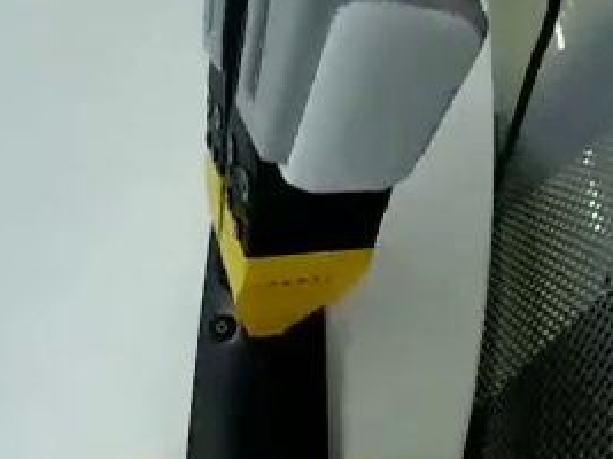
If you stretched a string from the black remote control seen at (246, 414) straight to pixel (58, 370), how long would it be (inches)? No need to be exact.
Roughly 3in.

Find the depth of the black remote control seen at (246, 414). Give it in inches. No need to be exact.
I'd say 4in.

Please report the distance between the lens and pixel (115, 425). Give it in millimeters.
Estimated at 127mm.

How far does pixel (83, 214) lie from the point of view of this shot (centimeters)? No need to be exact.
Roughly 17cm.

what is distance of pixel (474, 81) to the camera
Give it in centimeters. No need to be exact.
That's 24cm.

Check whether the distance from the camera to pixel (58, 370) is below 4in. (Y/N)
N

